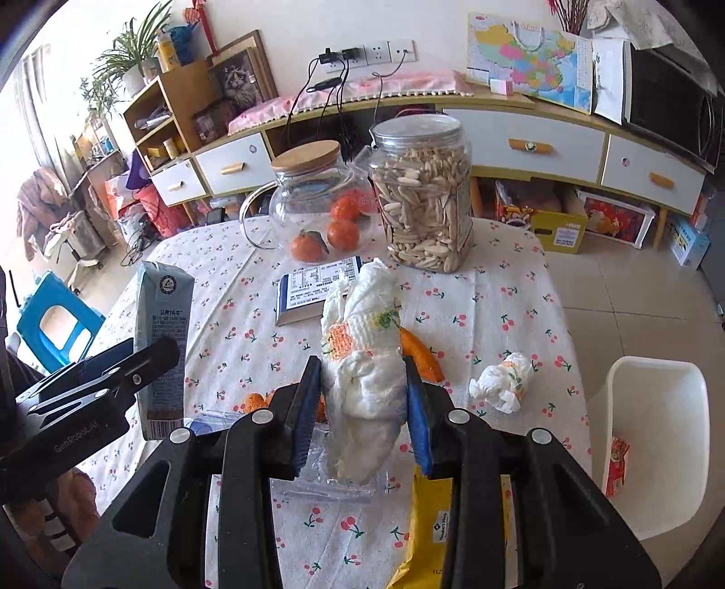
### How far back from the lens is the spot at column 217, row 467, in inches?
about 2.4 inches

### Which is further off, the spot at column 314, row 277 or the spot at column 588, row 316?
the spot at column 588, row 316

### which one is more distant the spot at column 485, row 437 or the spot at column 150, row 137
the spot at column 150, row 137

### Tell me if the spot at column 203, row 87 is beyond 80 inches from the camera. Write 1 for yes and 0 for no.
0

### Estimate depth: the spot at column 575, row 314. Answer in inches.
about 21.6 inches

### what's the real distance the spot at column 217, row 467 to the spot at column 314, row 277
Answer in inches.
about 9.9 inches

